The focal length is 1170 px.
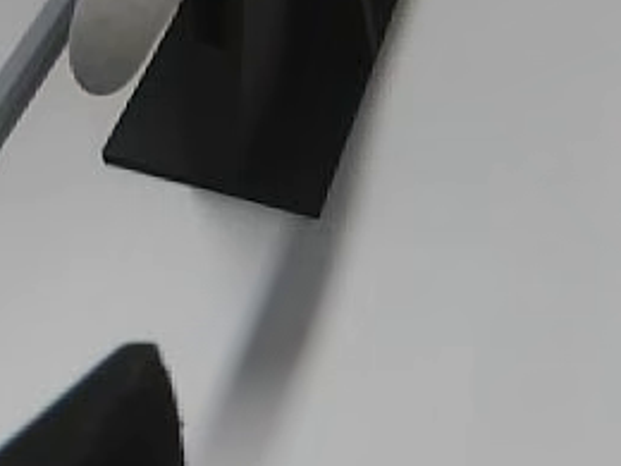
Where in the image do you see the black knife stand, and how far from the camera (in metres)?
(302, 17), 0.428 metres

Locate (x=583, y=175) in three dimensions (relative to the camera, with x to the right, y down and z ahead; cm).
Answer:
(10.2, -2.1, 43.0)

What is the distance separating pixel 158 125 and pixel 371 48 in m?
0.085

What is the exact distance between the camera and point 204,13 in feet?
1.142

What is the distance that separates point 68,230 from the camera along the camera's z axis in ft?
1.335

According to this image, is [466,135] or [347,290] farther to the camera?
[466,135]

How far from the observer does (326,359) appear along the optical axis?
0.383 metres

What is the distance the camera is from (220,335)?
0.387m

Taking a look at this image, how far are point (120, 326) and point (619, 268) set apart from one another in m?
0.170

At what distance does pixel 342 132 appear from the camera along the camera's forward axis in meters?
0.431

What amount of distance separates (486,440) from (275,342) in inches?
2.93

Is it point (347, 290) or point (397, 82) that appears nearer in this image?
point (347, 290)

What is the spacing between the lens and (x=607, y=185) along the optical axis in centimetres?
42.7

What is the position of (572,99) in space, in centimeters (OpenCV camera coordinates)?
(10.2, -5.3, 45.0)

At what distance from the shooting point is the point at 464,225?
41.4cm

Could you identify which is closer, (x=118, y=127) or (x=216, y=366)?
(x=216, y=366)

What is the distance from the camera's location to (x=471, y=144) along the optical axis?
435mm
